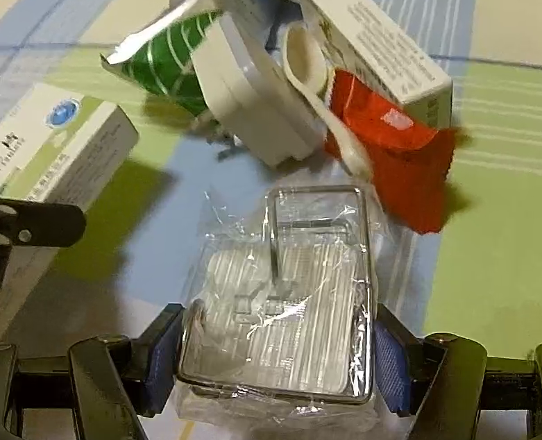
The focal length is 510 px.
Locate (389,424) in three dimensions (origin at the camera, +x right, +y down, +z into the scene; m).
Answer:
(0.039, 0.067, 0.159)

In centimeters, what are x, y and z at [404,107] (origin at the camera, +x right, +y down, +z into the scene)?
(5.5, -4.6, 20.6)

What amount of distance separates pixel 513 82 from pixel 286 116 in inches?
4.96

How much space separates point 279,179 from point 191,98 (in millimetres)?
65

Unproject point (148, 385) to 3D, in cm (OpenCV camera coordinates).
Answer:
(-2.4, 3.2, 9.6)

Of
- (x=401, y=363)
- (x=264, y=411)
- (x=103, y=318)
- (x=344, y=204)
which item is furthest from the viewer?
(x=103, y=318)

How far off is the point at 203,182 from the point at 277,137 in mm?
50

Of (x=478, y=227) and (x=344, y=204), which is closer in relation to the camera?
(x=344, y=204)

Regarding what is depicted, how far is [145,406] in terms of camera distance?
0.10 metres

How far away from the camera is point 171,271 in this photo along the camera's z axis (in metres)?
0.23

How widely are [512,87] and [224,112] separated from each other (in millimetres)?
149

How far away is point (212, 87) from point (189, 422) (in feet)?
0.46

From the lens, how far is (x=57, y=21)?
40.2 cm

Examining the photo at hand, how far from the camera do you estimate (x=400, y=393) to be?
0.328 feet

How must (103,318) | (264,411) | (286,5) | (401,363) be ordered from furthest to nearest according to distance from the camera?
(286,5) > (103,318) > (264,411) > (401,363)

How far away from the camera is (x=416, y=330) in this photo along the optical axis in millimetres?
193

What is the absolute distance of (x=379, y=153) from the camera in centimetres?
19.7

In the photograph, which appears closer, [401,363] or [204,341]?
[401,363]

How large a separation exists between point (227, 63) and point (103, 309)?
126 millimetres

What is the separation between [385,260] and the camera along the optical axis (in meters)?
0.21

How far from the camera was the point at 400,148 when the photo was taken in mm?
190

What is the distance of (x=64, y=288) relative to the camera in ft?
0.80

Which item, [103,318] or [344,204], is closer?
[344,204]
